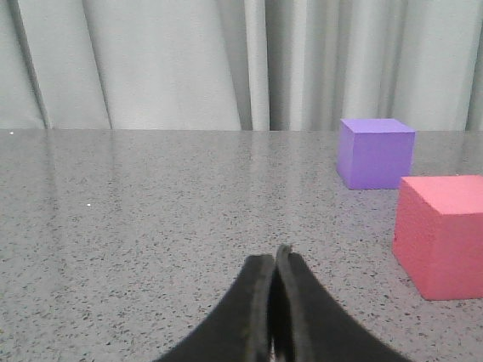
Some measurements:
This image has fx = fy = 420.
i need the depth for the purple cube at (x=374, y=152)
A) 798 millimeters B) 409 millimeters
B
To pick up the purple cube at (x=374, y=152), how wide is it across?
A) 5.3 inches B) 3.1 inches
B
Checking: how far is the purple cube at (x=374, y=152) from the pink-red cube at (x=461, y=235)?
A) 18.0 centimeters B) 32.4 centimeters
A
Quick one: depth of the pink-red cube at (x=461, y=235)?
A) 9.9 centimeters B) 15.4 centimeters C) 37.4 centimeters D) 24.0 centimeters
D
